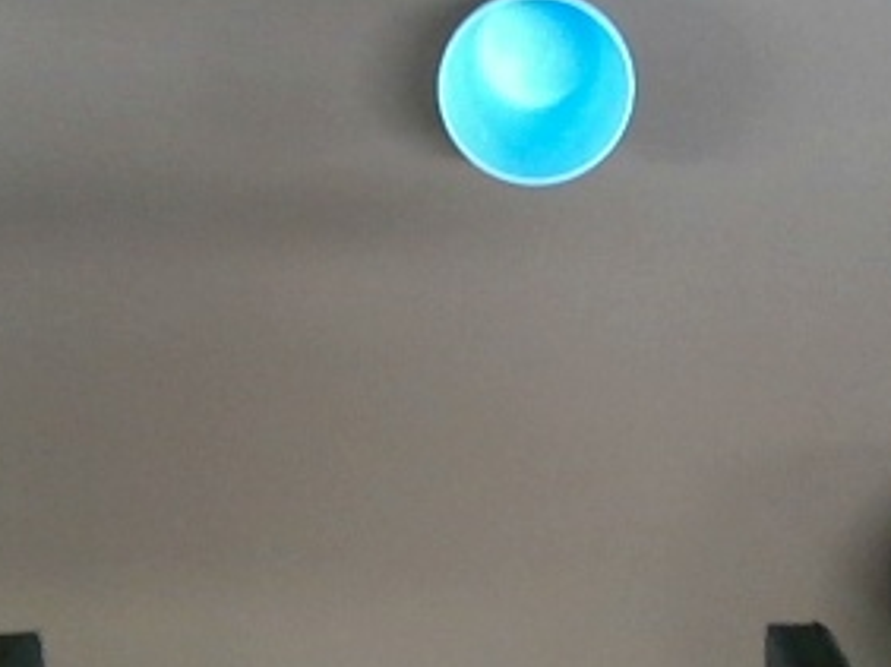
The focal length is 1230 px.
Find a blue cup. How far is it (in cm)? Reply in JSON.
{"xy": [535, 90], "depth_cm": 55.5}
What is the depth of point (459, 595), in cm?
64.4
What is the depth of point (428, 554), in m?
0.637
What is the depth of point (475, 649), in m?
0.654
